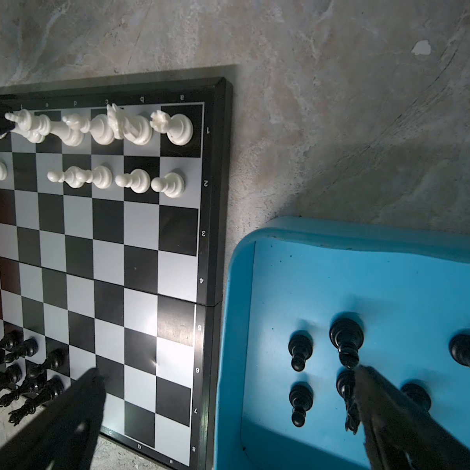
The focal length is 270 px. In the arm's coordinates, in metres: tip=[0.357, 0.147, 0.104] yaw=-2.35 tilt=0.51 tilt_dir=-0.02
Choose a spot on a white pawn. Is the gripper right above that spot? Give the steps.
White pawn: pixel (169, 185)
Going straight down, the gripper lands at: (274, 296)
Gap right in the picture ≈ -0.065 m
Gap up in the picture ≈ 0.070 m
Picture right, in the arm's axes = (cos(yaw), sin(yaw)) = (cos(-2.35), sin(-2.35)) = (-0.703, -0.711)
Picture up, in the arm's axes = (-sin(yaw), cos(yaw)) = (0.711, -0.703)
Move = gap right · picture right + gap up · picture up = -0.065 · (-0.703, -0.711) + 0.070 · (0.711, -0.703) = (0.095, -0.003) m
New position = tip + move = (0.357, 0.147) + (0.095, -0.003) = (0.452, 0.144) m
Length of the move = √(0.095² + (-0.003)²) = 0.095 m
Lined up (within 0.02 m)? 0.095 ≥ 0.02, so no
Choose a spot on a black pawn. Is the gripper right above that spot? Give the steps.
Black pawn: pixel (467, 348)
Going straight down, the gripper lands at: (274, 296)
Gap right in the picture ≈ 0.104 m
Gap up in the picture ≈ -0.013 m
Picture right, in the arm's axes = (cos(yaw), sin(yaw)) = (cos(-2.35), sin(-2.35)) = (-0.703, -0.711)
Picture up, in the arm's axes = (-sin(yaw), cos(yaw)) = (0.711, -0.703)
Move = gap right · picture right + gap up · picture up = 0.104 · (-0.703, -0.711) + (-0.013) · (0.711, -0.703) = (-0.082, -0.065) m
New position = tip + move = (0.357, 0.147) + (-0.082, -0.065) = (0.275, 0.082) m
Length of the move = √((-0.082)² + (-0.065)²) = 0.105 m
Lined up (within 0.02 m)? 0.105 ≥ 0.02, so no
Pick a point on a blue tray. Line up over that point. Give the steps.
Blue tray: pixel (425, 286)
Going straight down, the gripper lands at: (274, 296)
Gap right in the picture ≈ 0.085 m
Gap up in the picture ≈ 0.015 m
Picture right, in the arm's axes = (cos(yaw), sin(yaw)) = (cos(-2.35), sin(-2.35)) = (-0.703, -0.711)
Picture up, in the arm's axes = (-sin(yaw), cos(yaw)) = (0.711, -0.703)
Move = gap right · picture right + gap up · picture up = 0.085 · (-0.703, -0.711) + 0.015 · (0.711, -0.703) = (-0.049, -0.071) m
New position = tip + move = (0.357, 0.147) + (-0.049, -0.071) = (0.308, 0.076) m
Length of the move = √((-0.049)² + (-0.071)²) = 0.086 m
Already lined up (within 0.02 m)? 0.086 ≥ 0.02, so no
